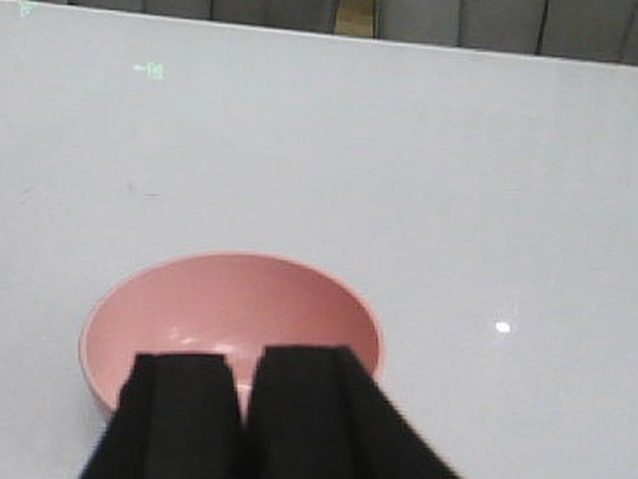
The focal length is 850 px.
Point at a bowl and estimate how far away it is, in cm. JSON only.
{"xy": [215, 304], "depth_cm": 44.0}
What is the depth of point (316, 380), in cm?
10.9
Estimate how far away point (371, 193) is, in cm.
61.8
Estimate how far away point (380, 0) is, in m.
1.23
